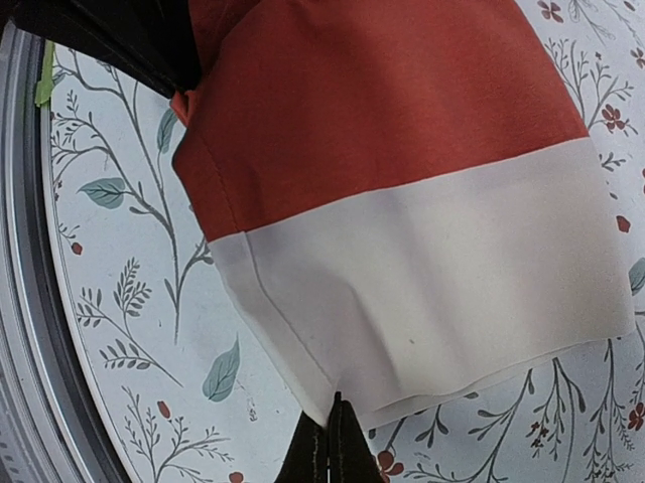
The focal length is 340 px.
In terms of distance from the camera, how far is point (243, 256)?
0.409ft

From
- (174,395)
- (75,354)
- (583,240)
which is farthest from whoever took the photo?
(75,354)

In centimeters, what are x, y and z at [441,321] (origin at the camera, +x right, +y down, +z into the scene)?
(4.1, 2.8, 11.2)

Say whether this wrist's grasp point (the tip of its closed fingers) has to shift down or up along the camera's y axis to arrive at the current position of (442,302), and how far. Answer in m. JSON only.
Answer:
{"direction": "up", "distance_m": 0.031}

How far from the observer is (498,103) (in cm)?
11.1

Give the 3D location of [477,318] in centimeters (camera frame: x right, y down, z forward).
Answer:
(5.3, 2.8, 11.0)

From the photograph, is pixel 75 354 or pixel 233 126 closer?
pixel 233 126

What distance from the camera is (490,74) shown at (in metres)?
0.112

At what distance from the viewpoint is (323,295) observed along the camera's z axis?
0.118 metres

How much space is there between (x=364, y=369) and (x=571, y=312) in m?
0.082

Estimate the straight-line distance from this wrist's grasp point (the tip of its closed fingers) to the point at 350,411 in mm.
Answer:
13

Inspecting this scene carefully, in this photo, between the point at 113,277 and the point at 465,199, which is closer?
the point at 465,199

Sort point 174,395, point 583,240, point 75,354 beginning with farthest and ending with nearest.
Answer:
point 75,354
point 174,395
point 583,240

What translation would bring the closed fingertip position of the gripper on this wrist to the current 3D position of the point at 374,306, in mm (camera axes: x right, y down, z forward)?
(16, -29, 22)

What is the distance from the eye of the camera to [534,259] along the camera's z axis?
108 millimetres

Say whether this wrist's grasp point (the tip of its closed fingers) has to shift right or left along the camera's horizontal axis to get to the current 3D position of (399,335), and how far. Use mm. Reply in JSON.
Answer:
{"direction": "right", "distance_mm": 25}

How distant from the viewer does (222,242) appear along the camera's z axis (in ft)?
0.414

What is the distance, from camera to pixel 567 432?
0.336 ft

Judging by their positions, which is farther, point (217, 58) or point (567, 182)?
point (217, 58)

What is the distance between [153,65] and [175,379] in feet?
0.409

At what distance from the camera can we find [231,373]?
124mm

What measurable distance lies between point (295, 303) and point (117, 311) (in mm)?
85

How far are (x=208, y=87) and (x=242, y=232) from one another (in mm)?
64

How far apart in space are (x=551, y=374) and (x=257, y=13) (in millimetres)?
194

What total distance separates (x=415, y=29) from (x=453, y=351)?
0.124 metres

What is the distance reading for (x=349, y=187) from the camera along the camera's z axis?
0.389 ft

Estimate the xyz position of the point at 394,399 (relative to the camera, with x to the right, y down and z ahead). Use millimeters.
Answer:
(25, 58, 113)
